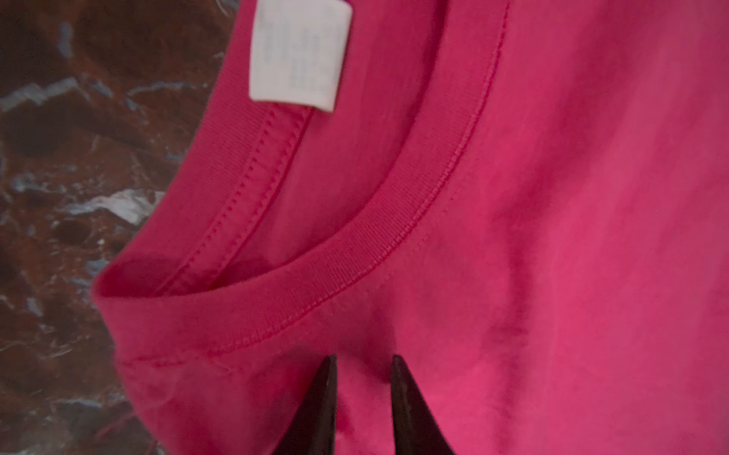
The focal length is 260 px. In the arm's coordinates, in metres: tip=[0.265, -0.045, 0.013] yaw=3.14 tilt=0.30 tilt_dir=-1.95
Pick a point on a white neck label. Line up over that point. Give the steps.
White neck label: pixel (300, 55)
Where the gripper would land: (359, 365)
Offset right in the picture ≈ -0.017 m
Offset up in the picture ≈ 0.100 m
Picture right, in the arm's axes = (cos(yaw), sin(yaw)) = (cos(3.14), sin(3.14)) = (-1.000, 0.002)
Picture up, in the arm's axes = (-sin(yaw), cos(yaw)) = (-0.002, -1.000)
Move = offset right × picture right + offset up × picture up = -0.017 × (-1.000, 0.002) + 0.100 × (-0.002, -1.000) = (0.017, -0.100) m
Target = tip + move = (0.265, -0.045) + (0.017, -0.100) = (0.282, -0.145) m
Length of the move = √(0.017² + (-0.100)²) = 0.101 m
Lined up already (within 0.02 m)? 0.101 ≥ 0.02, so no
